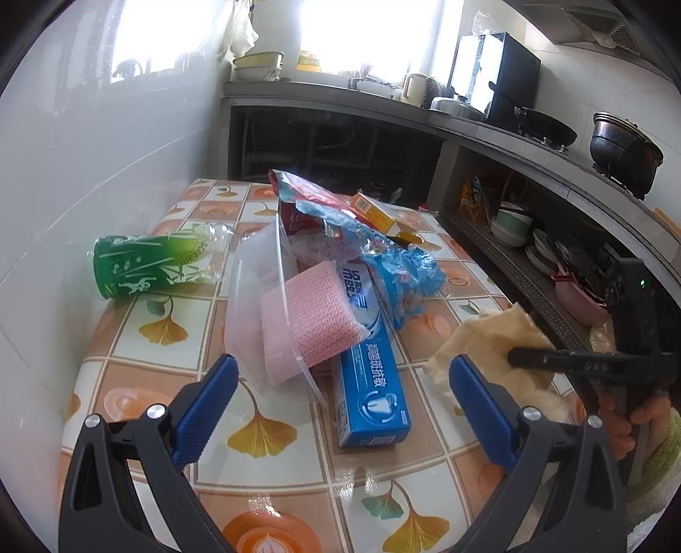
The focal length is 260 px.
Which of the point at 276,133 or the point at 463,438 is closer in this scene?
the point at 463,438

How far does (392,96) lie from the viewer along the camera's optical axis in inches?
50.97

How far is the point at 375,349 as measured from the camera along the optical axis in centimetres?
21.4

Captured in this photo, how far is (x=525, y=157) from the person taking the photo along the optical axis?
567mm

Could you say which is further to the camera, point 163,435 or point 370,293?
point 370,293

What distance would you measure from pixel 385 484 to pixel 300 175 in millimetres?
1506

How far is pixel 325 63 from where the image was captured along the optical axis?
1169 millimetres

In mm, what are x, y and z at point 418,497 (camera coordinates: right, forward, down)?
(58, 142, 158)

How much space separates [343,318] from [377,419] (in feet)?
0.25

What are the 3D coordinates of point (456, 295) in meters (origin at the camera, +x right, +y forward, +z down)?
(0.168, 0.354, 0.011)

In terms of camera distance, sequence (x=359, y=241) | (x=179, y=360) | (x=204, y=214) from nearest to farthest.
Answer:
(x=179, y=360) < (x=359, y=241) < (x=204, y=214)

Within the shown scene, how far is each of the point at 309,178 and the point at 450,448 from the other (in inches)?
58.14

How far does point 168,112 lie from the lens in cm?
35.6

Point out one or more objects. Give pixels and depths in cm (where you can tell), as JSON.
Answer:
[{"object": "pink sponge", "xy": [307, 323], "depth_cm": 19.8}, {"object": "concrete counter", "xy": [532, 162], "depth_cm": 54.8}, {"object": "blue wrapper", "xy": [400, 264], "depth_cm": 27.1}, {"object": "white tiled wall", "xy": [85, 170]}, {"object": "green bottle", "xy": [145, 264], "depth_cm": 21.2}, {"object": "red packet", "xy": [307, 196]}]

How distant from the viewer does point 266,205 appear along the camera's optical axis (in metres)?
0.48

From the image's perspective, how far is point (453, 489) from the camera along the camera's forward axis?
148 millimetres

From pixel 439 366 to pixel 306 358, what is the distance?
0.12 m

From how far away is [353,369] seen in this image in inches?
7.69
